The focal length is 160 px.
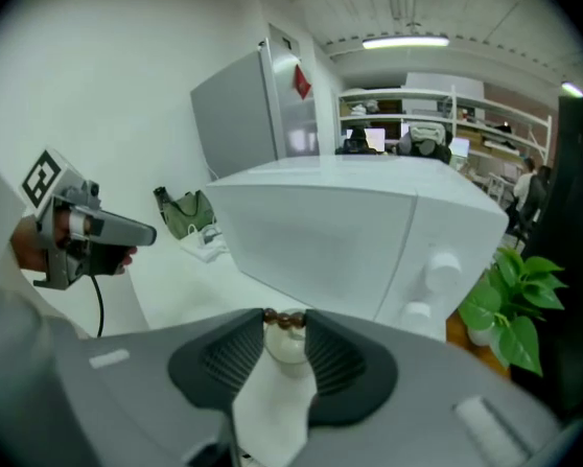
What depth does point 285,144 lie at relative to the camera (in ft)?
1.987

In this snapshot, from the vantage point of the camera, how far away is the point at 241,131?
0.646 m

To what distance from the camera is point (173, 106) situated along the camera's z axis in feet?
2.003

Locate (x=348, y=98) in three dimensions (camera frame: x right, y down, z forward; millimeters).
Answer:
(1078, -2487, 2343)

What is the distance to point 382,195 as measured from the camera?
136 millimetres

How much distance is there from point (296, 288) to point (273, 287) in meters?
0.091

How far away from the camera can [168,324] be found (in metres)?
0.291

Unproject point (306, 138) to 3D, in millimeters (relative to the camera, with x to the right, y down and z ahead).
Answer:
(86, -512, 781)

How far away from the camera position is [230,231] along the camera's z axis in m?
0.334

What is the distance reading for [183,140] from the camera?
0.721 metres

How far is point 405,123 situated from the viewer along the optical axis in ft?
5.875

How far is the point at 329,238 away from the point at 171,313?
0.427 meters

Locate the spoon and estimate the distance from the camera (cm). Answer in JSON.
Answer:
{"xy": [286, 345], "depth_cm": 17.7}

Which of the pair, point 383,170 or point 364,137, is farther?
point 364,137

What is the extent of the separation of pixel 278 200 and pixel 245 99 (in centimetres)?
66.4

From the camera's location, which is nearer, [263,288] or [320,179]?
[320,179]

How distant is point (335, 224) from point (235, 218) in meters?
0.198

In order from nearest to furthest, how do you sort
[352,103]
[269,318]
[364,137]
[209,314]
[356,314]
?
[269,318], [356,314], [209,314], [364,137], [352,103]
